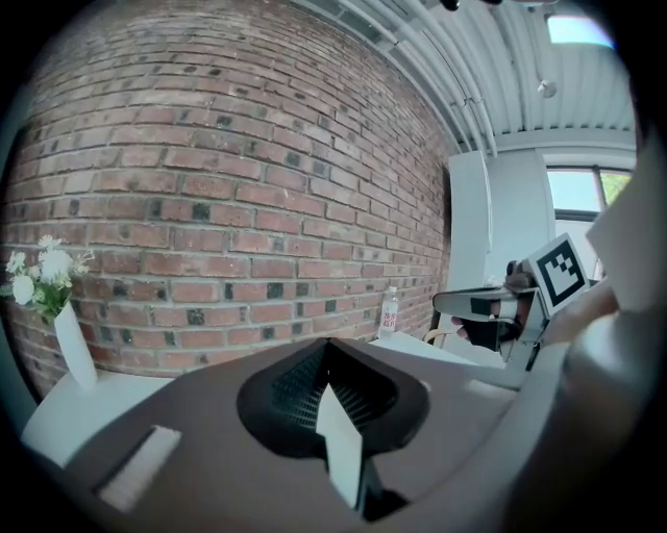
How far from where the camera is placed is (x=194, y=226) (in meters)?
0.270

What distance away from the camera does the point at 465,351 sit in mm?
755

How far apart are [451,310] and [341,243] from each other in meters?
0.373

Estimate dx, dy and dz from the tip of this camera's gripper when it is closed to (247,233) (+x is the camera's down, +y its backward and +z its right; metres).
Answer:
(-0.124, -0.227, -0.201)

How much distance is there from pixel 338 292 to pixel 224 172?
0.454 m

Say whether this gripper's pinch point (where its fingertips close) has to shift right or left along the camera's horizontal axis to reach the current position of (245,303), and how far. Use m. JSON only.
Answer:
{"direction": "left", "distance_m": 0.215}

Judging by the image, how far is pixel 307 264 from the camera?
433 millimetres

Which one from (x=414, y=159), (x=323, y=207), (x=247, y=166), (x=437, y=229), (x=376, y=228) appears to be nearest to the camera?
(x=247, y=166)

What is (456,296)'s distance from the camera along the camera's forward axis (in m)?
0.151

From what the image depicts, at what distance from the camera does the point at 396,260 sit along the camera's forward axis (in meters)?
0.671

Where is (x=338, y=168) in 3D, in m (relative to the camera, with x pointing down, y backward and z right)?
(-0.304, -0.453, 0.023)

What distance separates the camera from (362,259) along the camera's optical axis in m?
0.548

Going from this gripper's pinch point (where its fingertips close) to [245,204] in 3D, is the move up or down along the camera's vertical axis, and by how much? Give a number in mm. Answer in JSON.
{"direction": "up", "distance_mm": 191}

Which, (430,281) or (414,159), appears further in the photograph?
(430,281)

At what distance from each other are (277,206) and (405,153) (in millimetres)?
731

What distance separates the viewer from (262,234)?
356 mm

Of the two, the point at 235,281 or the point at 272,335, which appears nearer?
the point at 235,281

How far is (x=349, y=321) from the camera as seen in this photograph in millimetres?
544

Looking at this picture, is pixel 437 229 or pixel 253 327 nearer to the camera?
pixel 253 327

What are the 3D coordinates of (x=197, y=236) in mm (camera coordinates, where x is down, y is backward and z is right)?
(-58, -276, -287)

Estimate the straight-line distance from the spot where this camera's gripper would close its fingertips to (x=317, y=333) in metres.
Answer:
0.403

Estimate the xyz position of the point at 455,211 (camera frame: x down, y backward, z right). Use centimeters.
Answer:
(-36.7, -90.5, 87.7)

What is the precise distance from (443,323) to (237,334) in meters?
1.229

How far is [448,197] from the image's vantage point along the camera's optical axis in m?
1.056

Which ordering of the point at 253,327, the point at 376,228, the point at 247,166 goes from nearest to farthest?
the point at 247,166, the point at 253,327, the point at 376,228

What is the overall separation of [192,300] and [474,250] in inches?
53.16

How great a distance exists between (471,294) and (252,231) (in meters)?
0.412
